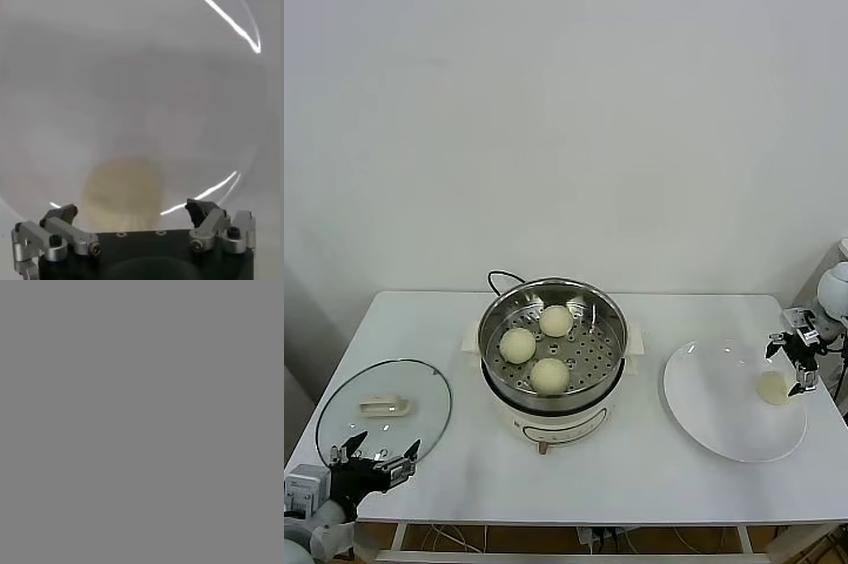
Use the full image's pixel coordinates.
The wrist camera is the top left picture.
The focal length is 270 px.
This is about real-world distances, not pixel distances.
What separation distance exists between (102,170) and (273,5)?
0.268 m

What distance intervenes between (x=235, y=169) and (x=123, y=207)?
133mm

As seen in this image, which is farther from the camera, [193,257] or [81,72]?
[81,72]

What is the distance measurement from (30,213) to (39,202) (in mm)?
15

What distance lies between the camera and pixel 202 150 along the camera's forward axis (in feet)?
1.010

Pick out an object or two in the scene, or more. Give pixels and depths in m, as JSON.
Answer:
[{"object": "baozi", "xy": [122, 186], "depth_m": 0.291}]

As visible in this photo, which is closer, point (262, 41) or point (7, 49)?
point (7, 49)

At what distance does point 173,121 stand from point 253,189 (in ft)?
0.406

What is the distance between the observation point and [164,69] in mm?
296

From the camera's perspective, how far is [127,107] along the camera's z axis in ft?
0.956

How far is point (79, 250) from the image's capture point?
144 mm

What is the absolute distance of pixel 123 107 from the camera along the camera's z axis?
0.953ft

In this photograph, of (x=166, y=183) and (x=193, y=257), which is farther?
(x=166, y=183)

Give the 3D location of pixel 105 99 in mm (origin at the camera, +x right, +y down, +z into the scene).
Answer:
(-37, -43, 287)

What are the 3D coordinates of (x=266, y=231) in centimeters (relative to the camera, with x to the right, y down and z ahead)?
(14.9, 10.9, 33.2)

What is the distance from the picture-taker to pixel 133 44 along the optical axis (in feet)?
0.947

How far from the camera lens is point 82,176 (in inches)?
11.18

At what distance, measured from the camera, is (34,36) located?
270mm
